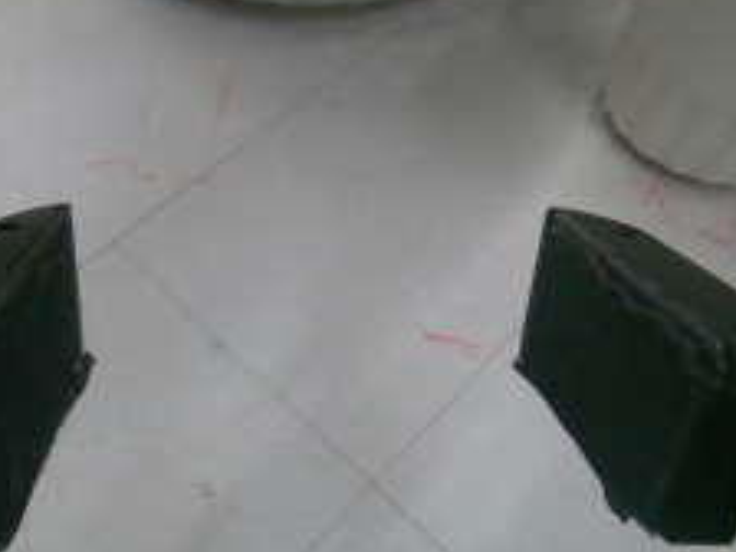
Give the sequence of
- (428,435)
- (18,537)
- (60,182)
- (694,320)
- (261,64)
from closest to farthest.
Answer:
(694,320), (18,537), (428,435), (60,182), (261,64)

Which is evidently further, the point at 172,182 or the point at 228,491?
the point at 172,182

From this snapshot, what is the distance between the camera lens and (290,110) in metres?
0.218

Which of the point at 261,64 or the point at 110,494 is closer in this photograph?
the point at 110,494

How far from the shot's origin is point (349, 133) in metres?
0.215

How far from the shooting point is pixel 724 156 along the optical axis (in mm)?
201

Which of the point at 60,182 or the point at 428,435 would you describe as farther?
the point at 60,182

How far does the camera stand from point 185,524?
14.8 cm

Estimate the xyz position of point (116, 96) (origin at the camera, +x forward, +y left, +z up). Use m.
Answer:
(0.214, 0.077, 0.055)

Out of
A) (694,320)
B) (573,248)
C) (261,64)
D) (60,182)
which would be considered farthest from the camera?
(261,64)

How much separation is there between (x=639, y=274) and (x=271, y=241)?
0.114 m

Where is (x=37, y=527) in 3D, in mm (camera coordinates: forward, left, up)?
(143, 71, -54)

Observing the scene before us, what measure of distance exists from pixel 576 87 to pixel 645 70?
1.38 inches

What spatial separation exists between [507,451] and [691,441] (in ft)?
0.282

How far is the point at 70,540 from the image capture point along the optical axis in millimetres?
142

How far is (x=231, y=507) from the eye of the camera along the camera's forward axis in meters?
0.151

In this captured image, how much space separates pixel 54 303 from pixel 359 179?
12.0 cm

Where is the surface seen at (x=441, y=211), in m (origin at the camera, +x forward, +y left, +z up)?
(0.203, -0.019, 0.017)

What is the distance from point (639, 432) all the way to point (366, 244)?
0.364 ft

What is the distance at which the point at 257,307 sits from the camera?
0.590 feet

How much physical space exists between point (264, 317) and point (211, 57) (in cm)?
9.7

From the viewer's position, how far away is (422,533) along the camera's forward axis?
15.4cm

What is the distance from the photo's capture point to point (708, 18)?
7.05 inches
